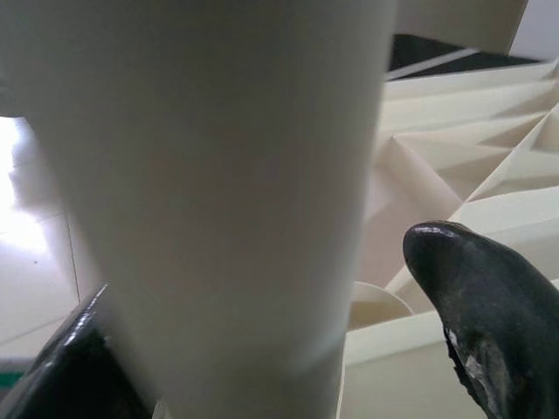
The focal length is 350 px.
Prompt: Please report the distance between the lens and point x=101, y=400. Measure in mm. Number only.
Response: 63

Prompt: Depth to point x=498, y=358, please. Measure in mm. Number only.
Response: 62

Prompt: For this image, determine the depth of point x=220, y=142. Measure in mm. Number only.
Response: 51

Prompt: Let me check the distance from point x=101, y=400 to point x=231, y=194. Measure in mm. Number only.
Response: 45

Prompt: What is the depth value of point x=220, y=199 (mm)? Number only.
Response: 52

